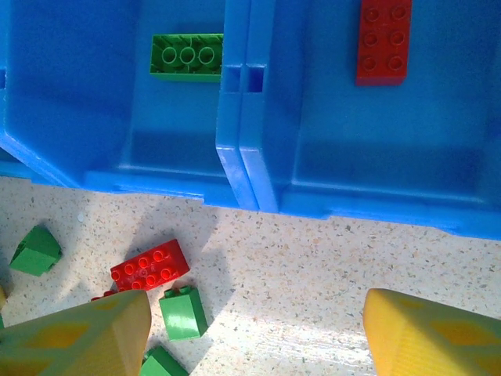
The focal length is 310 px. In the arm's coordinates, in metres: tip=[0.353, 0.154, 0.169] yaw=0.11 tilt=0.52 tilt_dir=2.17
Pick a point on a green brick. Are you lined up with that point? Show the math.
Green brick: pixel (182, 307)
Spot straight below the gripper: (306, 233)
Offset right in the image ≈ -0.105 m
Offset up in the image ≈ -0.065 m
Image right, in the arm's axes = (cos(yaw), sin(yaw)) = (cos(0.11), sin(0.11)) = (0.994, 0.110)
Image up, in the arm's axes = (-sin(yaw), cos(yaw)) = (-0.110, 0.994)
Move = offset right * image right + offset up * image up = -0.105 * (0.994, 0.110) + (-0.065) * (-0.110, 0.994) = (-0.097, -0.076) m
Target = tip + move = (0.353, 0.154) + (-0.097, -0.076) = (0.256, 0.078) m
Length of the move = sqrt((-0.097)^2 + (-0.076)^2) = 0.123 m
Lined up (within 0.02 m)? 0.123 >= 0.02, so no
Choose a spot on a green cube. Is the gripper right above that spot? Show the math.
Green cube: pixel (37, 254)
Spot straight below the gripper: (306, 233)
Offset right in the image ≈ -0.252 m
Offset up in the image ≈ -0.024 m
Image right, in the arm's axes = (cos(yaw), sin(yaw)) = (cos(0.11), sin(0.11)) = (0.994, 0.110)
Image up, in the arm's axes = (-sin(yaw), cos(yaw)) = (-0.110, 0.994)
Move = offset right * image right + offset up * image up = -0.252 * (0.994, 0.110) + (-0.024) * (-0.110, 0.994) = (-0.248, -0.052) m
Target = tip + move = (0.353, 0.154) + (-0.248, -0.052) = (0.105, 0.102) m
Length of the move = sqrt((-0.248)^2 + (-0.052)^2) = 0.253 m
Lined up (within 0.02 m)? 0.253 >= 0.02, so no
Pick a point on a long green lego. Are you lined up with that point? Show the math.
Long green lego: pixel (190, 58)
Spot straight below the gripper: (306, 233)
Offset right in the image ≈ -0.089 m
Offset up in the image ≈ 0.142 m
Image right, in the arm's axes = (cos(yaw), sin(yaw)) = (cos(0.11), sin(0.11)) = (0.994, 0.110)
Image up, in the arm's axes = (-sin(yaw), cos(yaw)) = (-0.110, 0.994)
Move = offset right * image right + offset up * image up = -0.089 * (0.994, 0.110) + 0.142 * (-0.110, 0.994) = (-0.104, 0.131) m
Target = tip + move = (0.353, 0.154) + (-0.104, 0.131) = (0.249, 0.285) m
Length of the move = sqrt((-0.104)^2 + 0.131^2) = 0.167 m
Lined up (within 0.02 m)? 0.167 >= 0.02, so no
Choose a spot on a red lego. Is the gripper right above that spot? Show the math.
Red lego: pixel (385, 19)
Spot straight below the gripper: (306, 233)
Offset right in the image ≈ 0.055 m
Offset up in the image ≈ 0.147 m
Image right, in the arm's axes = (cos(yaw), sin(yaw)) = (cos(0.11), sin(0.11)) = (0.994, 0.110)
Image up, in the arm's axes = (-sin(yaw), cos(yaw)) = (-0.110, 0.994)
Move = offset right * image right + offset up * image up = 0.055 * (0.994, 0.110) + 0.147 * (-0.110, 0.994) = (0.039, 0.152) m
Target = tip + move = (0.353, 0.154) + (0.039, 0.152) = (0.392, 0.306) m
Length of the move = sqrt(0.039^2 + 0.152^2) = 0.157 m
Lined up (within 0.02 m)? 0.157 >= 0.02, so no
